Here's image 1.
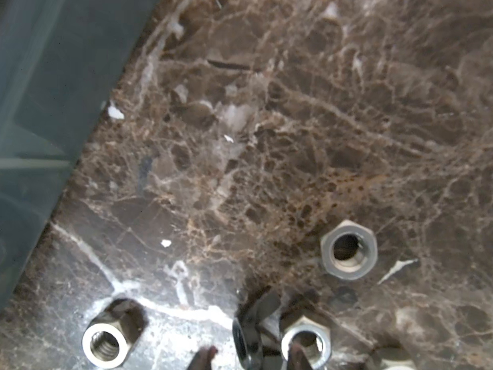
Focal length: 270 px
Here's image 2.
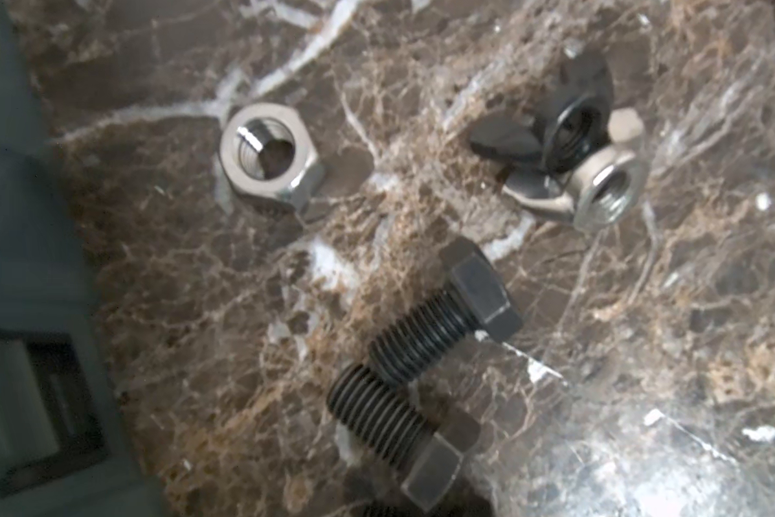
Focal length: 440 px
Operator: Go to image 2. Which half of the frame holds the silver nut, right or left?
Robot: left
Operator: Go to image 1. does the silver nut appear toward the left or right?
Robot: right
